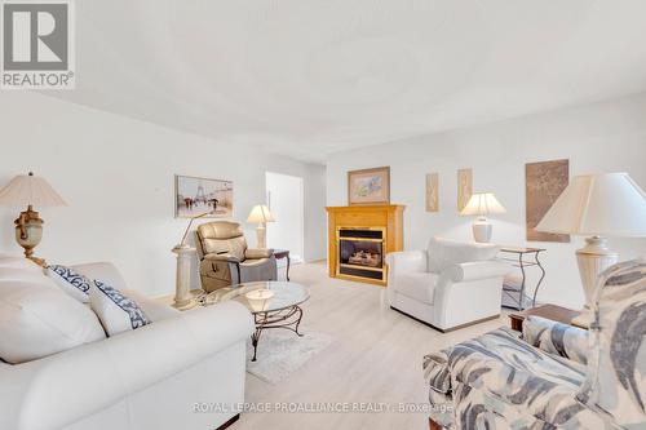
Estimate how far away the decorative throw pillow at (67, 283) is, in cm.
170.5
